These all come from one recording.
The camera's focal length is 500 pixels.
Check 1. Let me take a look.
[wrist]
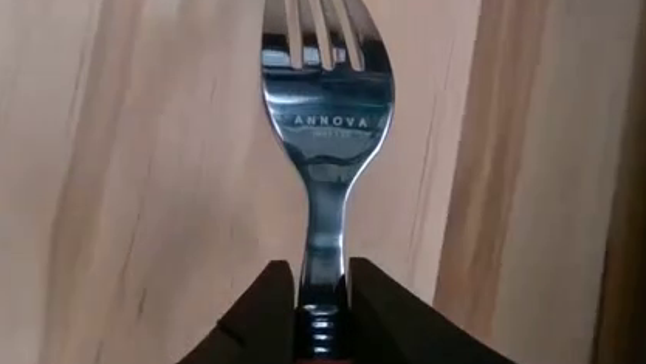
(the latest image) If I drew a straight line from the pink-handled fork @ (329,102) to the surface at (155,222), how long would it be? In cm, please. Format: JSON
{"result_cm": 5}
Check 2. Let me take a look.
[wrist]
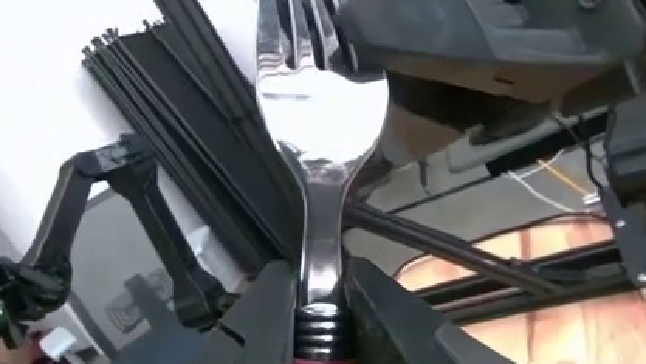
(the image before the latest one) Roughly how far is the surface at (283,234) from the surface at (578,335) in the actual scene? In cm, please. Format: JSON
{"result_cm": 8}
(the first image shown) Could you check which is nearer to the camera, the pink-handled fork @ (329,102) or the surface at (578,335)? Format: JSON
{"result": "pink-handled fork @ (329,102)"}
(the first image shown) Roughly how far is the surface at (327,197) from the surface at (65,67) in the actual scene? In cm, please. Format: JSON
{"result_cm": 7}
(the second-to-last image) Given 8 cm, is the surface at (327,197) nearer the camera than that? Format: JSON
{"result": false}
